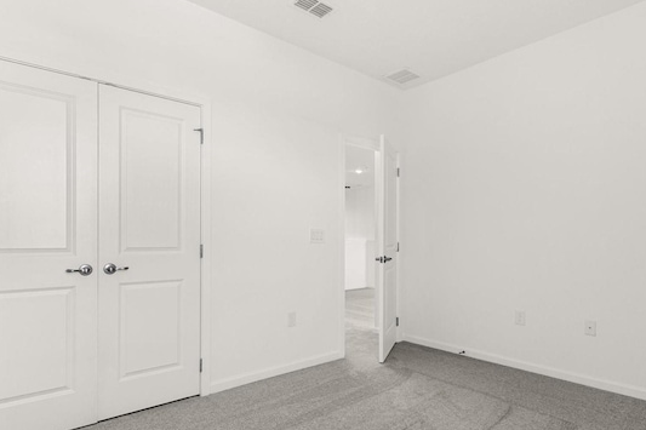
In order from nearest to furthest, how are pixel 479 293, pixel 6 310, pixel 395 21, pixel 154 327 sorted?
pixel 6 310 → pixel 154 327 → pixel 395 21 → pixel 479 293

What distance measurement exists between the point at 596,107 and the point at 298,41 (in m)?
2.57

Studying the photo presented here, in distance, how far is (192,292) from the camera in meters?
2.90

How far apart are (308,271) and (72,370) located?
195cm

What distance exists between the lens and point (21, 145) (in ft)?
7.45

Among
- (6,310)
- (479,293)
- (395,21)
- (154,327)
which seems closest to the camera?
(6,310)

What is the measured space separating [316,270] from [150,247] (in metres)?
1.55

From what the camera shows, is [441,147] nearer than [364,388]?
No

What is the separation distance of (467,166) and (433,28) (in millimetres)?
1422

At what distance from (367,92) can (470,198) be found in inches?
61.9

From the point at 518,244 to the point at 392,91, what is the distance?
2200 millimetres

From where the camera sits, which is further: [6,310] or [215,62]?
[215,62]

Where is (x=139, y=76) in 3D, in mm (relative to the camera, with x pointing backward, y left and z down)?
(-2713, 1252, -943)

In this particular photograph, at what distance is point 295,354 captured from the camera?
11.5 ft

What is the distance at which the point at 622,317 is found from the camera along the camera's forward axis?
3046mm

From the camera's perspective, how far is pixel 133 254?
2655mm

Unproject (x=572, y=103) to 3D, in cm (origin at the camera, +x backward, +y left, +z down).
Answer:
(-338, -213, -95)

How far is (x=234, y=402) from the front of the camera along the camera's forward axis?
2.79m

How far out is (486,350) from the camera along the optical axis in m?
3.86

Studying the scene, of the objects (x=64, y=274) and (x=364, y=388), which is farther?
(x=364, y=388)

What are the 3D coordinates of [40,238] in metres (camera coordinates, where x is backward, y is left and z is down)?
(-2.32, 1.67, 0.14)

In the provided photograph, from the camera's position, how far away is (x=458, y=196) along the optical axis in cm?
417

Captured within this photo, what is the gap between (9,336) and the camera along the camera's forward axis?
220 cm
